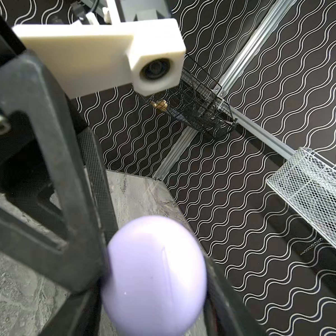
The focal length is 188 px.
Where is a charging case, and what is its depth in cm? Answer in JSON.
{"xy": [154, 276], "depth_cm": 7.9}
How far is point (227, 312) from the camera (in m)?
0.07
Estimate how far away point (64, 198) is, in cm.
6.7
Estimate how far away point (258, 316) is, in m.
0.54
